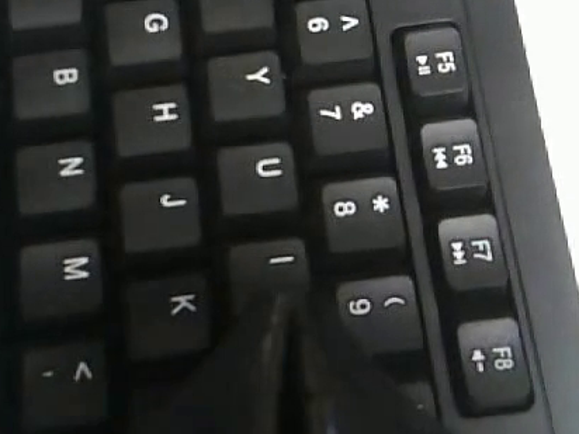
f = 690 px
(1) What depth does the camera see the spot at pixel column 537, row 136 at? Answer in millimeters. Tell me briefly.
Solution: Close to 137 mm.
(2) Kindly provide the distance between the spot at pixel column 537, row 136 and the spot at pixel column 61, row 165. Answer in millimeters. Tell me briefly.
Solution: Close to 93 mm.
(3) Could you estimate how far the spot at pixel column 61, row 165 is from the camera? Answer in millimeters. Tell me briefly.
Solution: Approximately 132 mm.
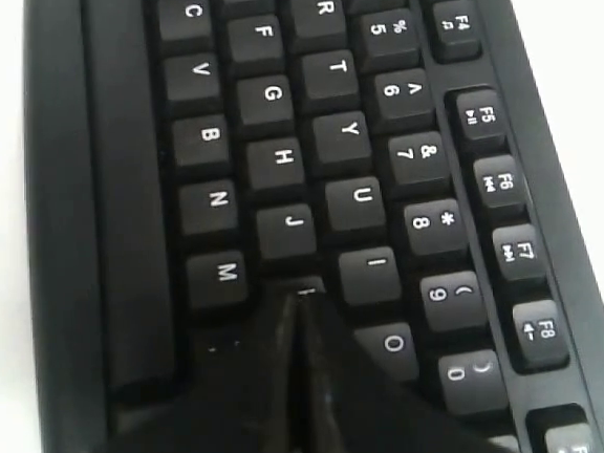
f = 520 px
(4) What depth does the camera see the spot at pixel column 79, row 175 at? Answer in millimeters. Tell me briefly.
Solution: Close to 138 mm.
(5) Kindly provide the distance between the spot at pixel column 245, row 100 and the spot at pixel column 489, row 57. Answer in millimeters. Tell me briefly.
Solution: Close to 70 mm.
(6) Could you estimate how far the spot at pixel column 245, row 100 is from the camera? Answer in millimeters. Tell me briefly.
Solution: Approximately 141 mm.
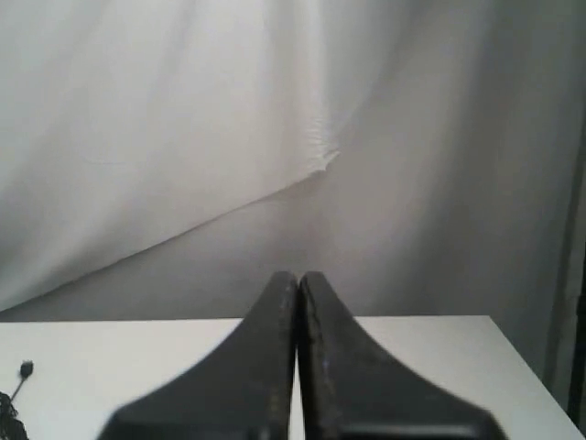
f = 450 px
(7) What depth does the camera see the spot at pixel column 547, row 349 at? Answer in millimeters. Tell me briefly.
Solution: Close to 1027 mm.
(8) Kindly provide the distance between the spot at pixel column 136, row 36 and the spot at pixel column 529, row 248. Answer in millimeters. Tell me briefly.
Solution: Close to 881 mm.
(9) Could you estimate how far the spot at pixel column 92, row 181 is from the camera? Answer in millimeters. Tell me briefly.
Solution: Approximately 880 mm.
